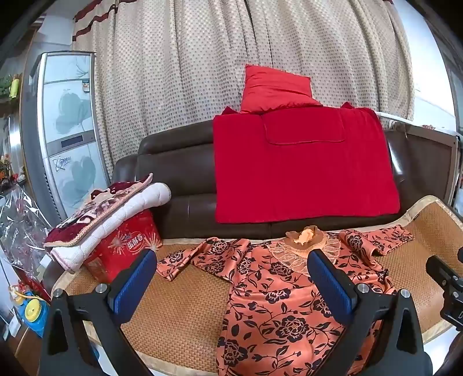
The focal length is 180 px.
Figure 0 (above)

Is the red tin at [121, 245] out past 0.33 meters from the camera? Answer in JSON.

{"answer": true}

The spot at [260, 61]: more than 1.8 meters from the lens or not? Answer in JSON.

{"answer": false}

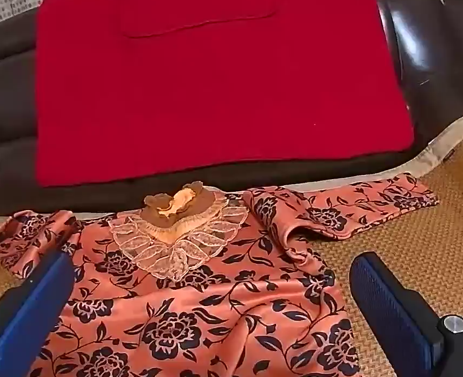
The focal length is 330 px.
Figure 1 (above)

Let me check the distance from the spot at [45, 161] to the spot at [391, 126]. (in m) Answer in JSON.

{"answer_m": 0.746}

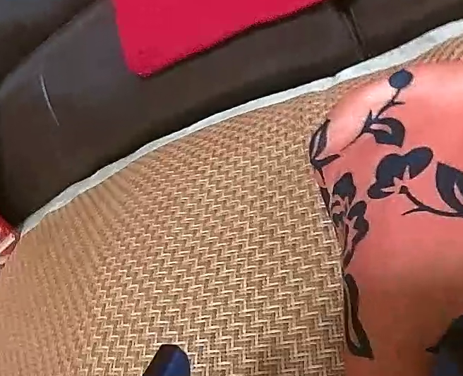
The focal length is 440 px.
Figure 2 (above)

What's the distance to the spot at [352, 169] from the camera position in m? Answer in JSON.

{"answer_m": 0.170}

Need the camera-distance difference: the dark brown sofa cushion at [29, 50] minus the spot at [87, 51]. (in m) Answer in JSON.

{"answer_m": 0.077}

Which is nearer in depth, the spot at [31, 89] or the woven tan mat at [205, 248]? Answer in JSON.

{"answer": "woven tan mat at [205, 248]"}

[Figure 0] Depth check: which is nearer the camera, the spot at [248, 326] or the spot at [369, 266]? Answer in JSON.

{"answer": "spot at [248, 326]"}

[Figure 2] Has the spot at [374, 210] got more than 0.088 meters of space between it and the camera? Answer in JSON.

{"answer": true}

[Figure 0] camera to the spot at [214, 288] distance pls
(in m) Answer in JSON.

{"answer_m": 0.444}

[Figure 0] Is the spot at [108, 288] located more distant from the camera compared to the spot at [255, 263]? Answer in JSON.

{"answer": false}

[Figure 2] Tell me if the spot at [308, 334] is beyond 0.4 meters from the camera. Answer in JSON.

{"answer": false}

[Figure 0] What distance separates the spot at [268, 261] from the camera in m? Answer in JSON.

{"answer_m": 0.524}

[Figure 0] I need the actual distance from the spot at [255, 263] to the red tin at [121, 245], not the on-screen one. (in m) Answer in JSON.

{"answer_m": 0.430}

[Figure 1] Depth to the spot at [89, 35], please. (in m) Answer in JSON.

{"answer_m": 0.642}

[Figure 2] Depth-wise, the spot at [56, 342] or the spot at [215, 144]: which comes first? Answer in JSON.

{"answer": "spot at [56, 342]"}

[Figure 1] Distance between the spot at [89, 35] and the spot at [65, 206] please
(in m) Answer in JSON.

{"answer_m": 0.389}

